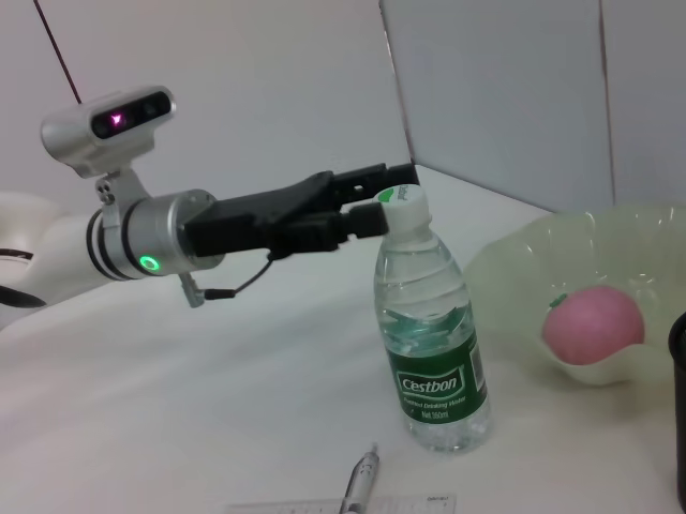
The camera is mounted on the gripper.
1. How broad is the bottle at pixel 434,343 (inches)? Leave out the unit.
2.3
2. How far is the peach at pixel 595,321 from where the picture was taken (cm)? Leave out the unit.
43.3
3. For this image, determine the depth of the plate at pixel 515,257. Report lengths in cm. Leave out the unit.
55.4
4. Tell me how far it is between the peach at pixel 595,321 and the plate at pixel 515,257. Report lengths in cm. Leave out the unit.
13.1
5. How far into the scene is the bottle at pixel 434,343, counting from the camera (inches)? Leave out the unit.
15.4
